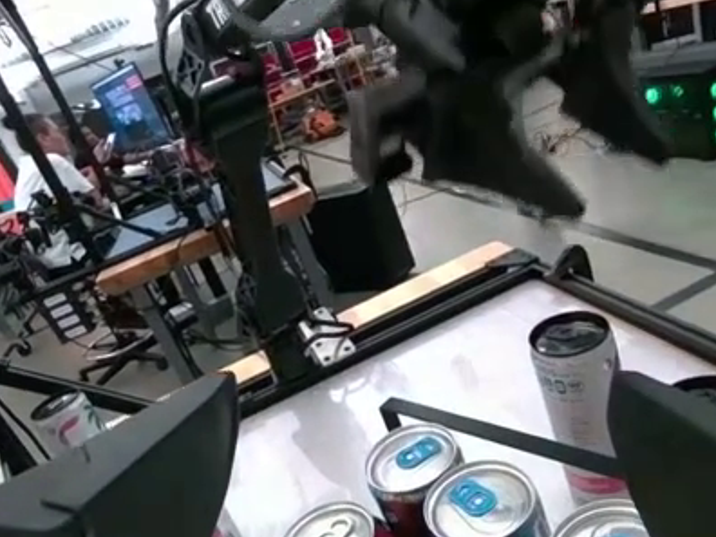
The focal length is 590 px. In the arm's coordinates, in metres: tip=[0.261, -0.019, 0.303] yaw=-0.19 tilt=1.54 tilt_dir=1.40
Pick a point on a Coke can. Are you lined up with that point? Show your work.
Coke can: pixel (414, 454)
Going straight down, the gripper lands: below the picture
Offset right in the picture ≈ -0.037 m
Offset up in the picture ≈ 0.164 m
Picture right, in the arm's axes = (cos(yaw), sin(yaw)) = (cos(-0.19), sin(-0.19)) = (0.982, -0.189)
Picture up, in the arm's axes = (-sin(yaw), cos(yaw)) = (0.189, 0.982)
Move = offset right × picture right + offset up × picture up = -0.037 × (0.982, -0.189) + 0.164 × (0.189, 0.982) = (-0.005, 0.168) m
New position = tip + move = (0.261, -0.019) + (-0.005, 0.168) = (0.256, 0.149) m
Length of the move = √((-0.005)² + 0.168²) = 0.168 m
Lined up (within 0.02 m)? 0.168 ≥ 0.02, so no
